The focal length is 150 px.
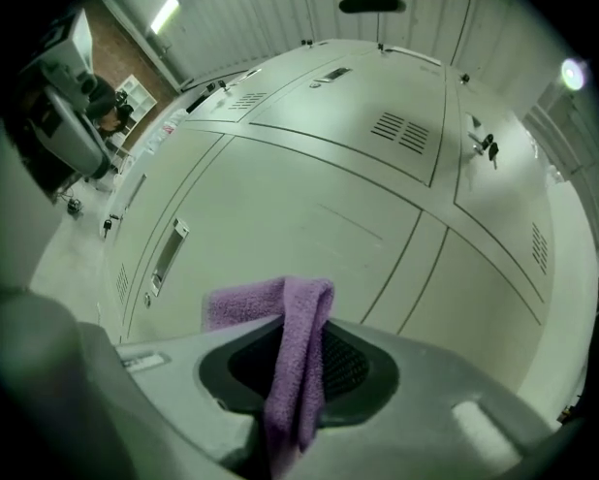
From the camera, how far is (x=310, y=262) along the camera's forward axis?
0.392 feet

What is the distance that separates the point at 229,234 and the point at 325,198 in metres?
0.102

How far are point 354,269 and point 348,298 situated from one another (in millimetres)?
23

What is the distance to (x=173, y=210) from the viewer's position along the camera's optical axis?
0.581 ft

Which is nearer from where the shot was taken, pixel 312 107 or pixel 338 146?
pixel 338 146

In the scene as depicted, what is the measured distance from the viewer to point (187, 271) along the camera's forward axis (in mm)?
144

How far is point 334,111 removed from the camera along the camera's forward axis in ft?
0.540

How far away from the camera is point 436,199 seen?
4.30 inches

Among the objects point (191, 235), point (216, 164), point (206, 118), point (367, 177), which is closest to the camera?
point (367, 177)

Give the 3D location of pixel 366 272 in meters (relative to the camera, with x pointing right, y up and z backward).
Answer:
(0.054, -0.025, -0.109)

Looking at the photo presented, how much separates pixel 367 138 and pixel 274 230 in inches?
5.92

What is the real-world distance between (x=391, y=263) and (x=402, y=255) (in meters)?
0.013

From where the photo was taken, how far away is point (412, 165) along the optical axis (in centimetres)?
12.3

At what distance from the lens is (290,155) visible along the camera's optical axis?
0.154 meters

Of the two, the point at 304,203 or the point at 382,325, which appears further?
the point at 304,203

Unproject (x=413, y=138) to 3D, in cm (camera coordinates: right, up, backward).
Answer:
(13.9, 12.7, -13.1)

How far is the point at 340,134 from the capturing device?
150 millimetres

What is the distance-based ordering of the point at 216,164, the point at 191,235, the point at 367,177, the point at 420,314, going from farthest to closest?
the point at 216,164, the point at 191,235, the point at 367,177, the point at 420,314

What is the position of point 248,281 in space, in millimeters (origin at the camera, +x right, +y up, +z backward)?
(-46, -38, -126)

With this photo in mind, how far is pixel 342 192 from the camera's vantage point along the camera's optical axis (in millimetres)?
130

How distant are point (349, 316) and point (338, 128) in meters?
0.205

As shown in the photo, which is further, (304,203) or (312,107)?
(312,107)

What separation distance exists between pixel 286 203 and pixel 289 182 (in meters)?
0.024
